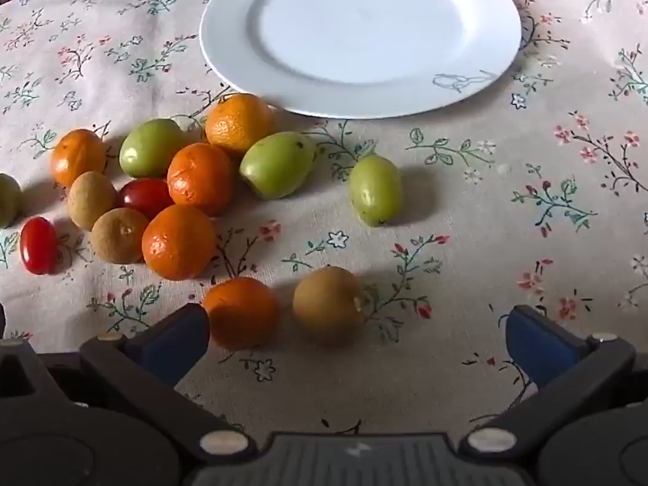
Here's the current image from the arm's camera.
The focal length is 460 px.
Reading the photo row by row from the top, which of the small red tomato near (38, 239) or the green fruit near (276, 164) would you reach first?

the green fruit

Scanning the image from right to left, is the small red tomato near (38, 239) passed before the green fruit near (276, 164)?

no

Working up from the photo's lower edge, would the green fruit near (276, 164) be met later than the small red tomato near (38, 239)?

yes

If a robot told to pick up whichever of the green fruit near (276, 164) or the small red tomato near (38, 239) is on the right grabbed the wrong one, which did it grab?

the small red tomato

